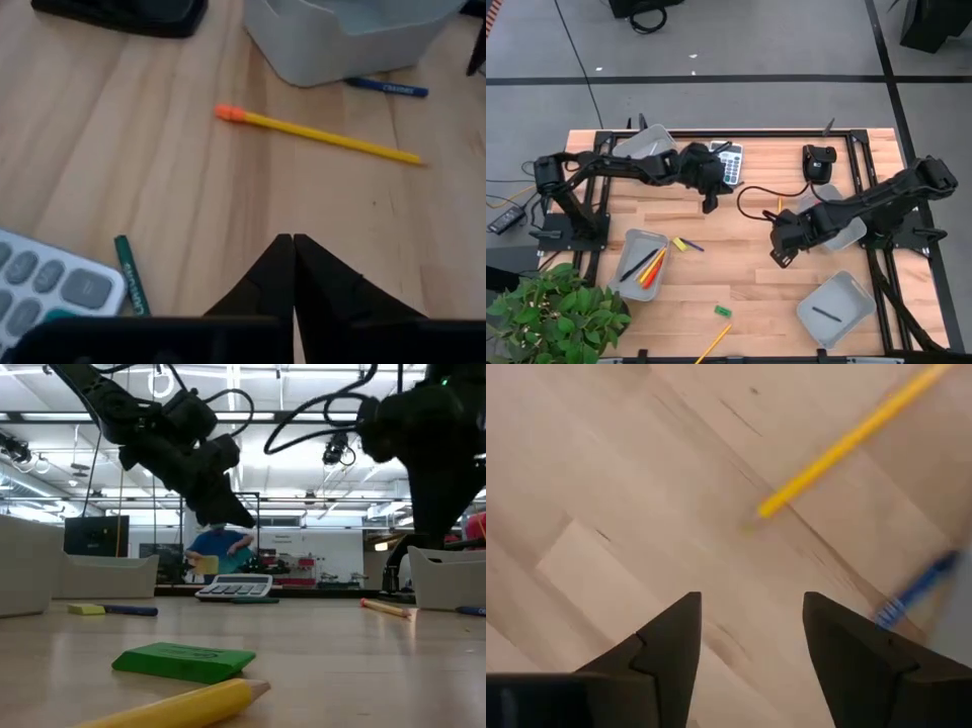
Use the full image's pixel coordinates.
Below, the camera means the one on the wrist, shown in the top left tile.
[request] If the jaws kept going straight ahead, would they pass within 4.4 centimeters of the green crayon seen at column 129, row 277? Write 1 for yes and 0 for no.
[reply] 0
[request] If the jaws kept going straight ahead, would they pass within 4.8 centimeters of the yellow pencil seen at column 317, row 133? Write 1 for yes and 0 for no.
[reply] 1
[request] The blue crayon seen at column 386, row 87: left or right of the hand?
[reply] Right.
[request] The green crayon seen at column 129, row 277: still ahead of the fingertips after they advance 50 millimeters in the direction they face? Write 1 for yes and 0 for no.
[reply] 1
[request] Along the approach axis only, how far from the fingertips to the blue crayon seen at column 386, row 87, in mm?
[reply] 259 millimeters.
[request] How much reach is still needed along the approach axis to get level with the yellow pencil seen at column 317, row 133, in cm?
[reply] 19 centimeters.
